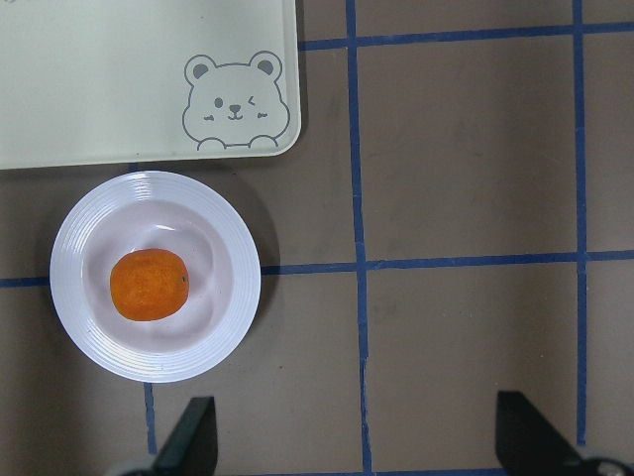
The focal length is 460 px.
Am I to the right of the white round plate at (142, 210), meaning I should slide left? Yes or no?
Yes.
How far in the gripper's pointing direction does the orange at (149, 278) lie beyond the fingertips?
28.1 centimeters.
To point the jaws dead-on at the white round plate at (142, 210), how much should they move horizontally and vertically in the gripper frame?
Left: 20.0 centimeters / up: 5.7 centimeters.
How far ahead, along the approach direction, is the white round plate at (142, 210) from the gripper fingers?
33.1 centimeters.
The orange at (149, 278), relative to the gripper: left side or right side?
Left.
